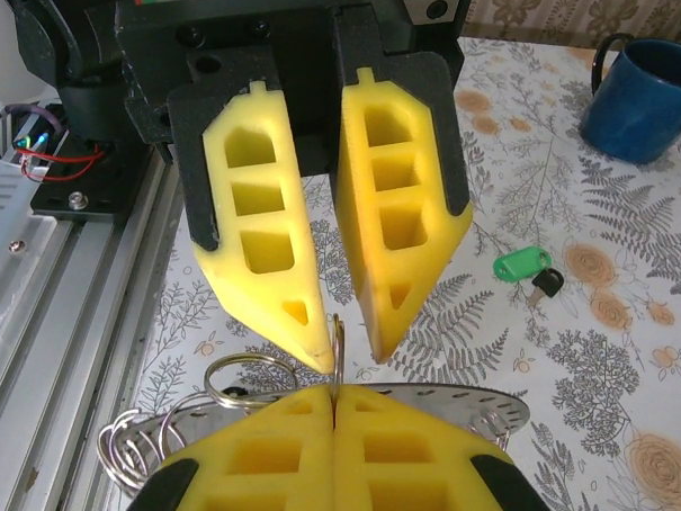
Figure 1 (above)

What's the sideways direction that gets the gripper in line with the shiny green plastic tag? right
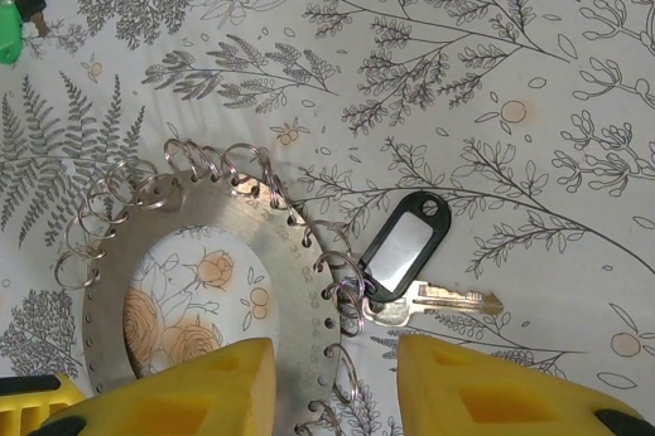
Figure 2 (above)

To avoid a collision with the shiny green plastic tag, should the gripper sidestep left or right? right
